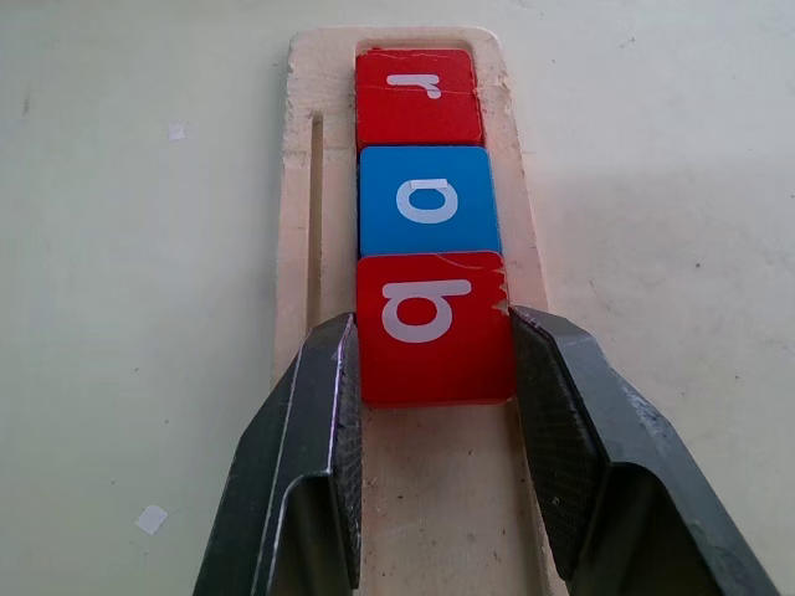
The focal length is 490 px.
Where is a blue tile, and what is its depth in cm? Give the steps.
Pixel: (426, 198)
Edges: (360, 202), (494, 197)
Apparent size = √((494 − 360)² + (202 − 197)²) = 134 px
Real size ≈ 3.1 cm
Depth = focal length × real size ÷ apparent size = 490 × 3.1 ÷ 134 = 11.3 cm
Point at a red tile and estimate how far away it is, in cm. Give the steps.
Pixel: (415, 93)
Edges: (356, 99), (474, 94)
Apparent size = √((474 − 356)² + (99 − 94)²) = 118 px
Real size ≈ 3.0 cm
Depth = focal length × real size ÷ apparent size = 490 × 3.0 ÷ 118 = 12.5 cm
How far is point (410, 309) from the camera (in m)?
0.097
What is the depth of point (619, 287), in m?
0.116
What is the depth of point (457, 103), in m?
0.125
